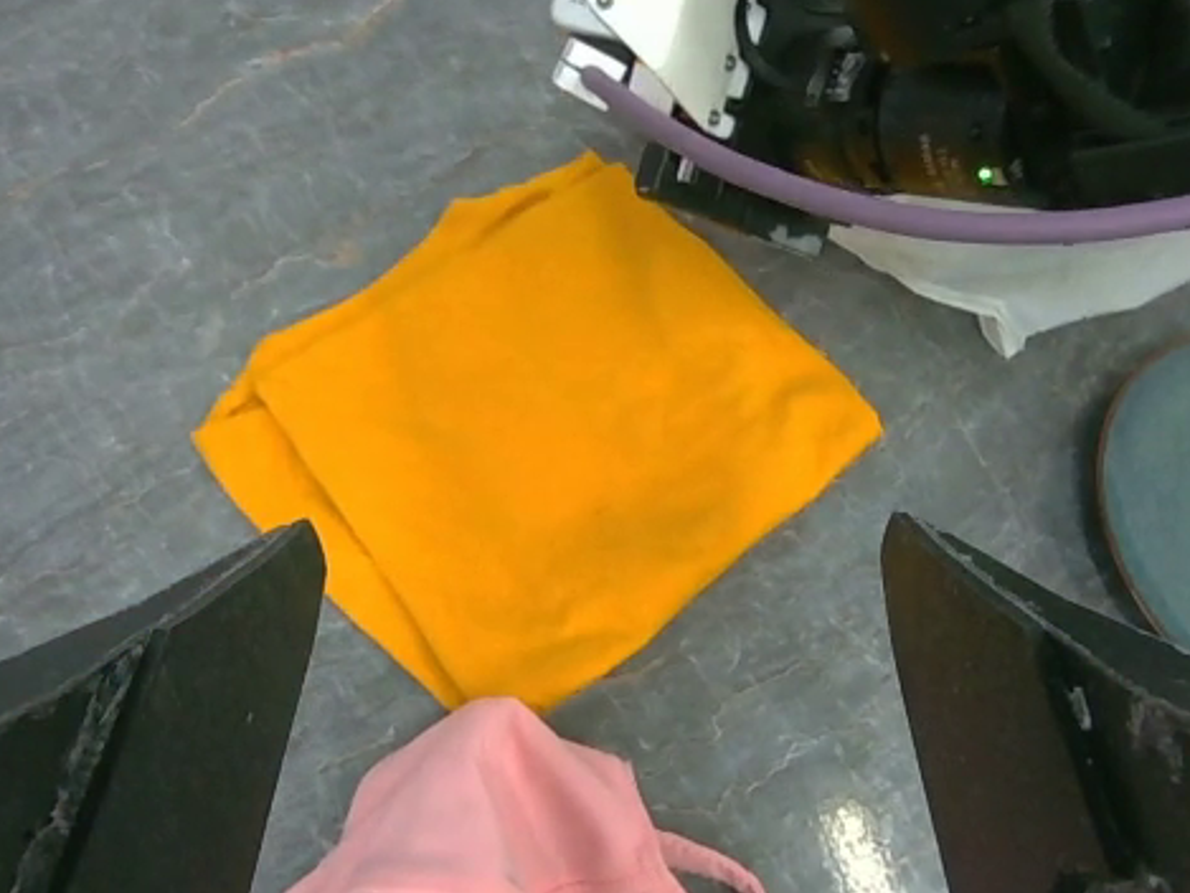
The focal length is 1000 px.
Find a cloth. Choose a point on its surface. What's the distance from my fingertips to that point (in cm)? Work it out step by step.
Where the fingertips would meet: at (599, 539), depth ≈ 14.9 cm
Cloth: at (559, 417), depth ≈ 48.2 cm
Forward = object depth - fingertip depth = 48.2 - 14.9 = 33.3 cm
Right of the fingertips ≈ -2.3 cm
Down from the fingertips ≈ -1.7 cm
Total distance = √(forward² + right² + down²) = √(33.3² + (-2.3)² + (-1.7)²) = 33.4 cm
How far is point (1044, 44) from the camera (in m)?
0.26
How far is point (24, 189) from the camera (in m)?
0.53
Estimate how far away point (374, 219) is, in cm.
54.0
